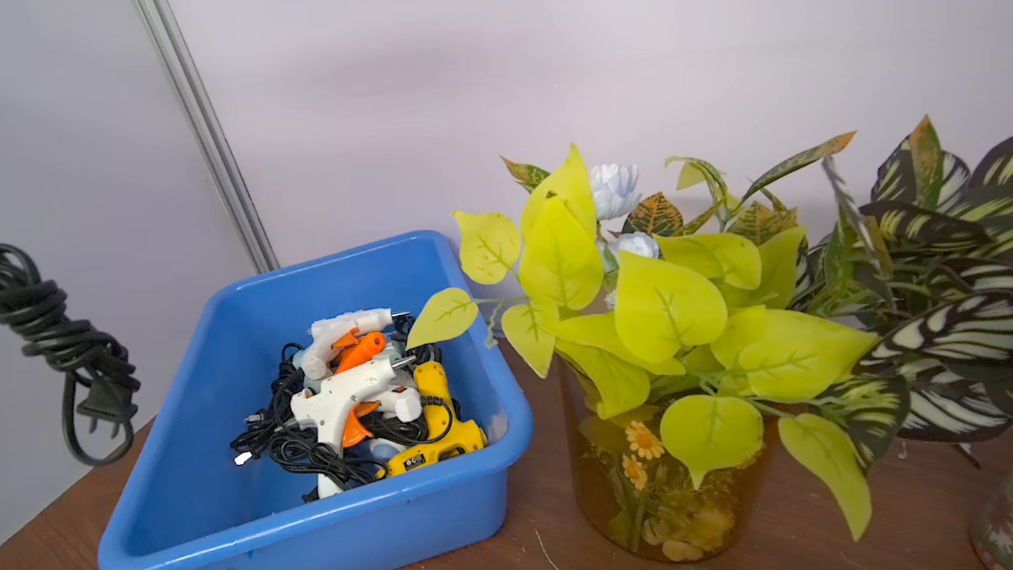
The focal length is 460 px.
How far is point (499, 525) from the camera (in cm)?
40.1
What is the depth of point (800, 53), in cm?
34.7
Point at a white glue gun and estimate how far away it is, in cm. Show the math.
Pixel: (368, 321)
Endpoints: (300, 366), (370, 309)
Size in pixels = √((370 − 300)² + (366 − 309)²) = 90 px
Physical size ≈ 11.4 cm
Depth = focal length × physical size ÷ size in pixels = 460 × 11.4 ÷ 90 = 58.3 cm
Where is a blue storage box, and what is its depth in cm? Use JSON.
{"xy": [205, 515], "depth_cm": 41.8}
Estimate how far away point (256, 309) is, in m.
0.624
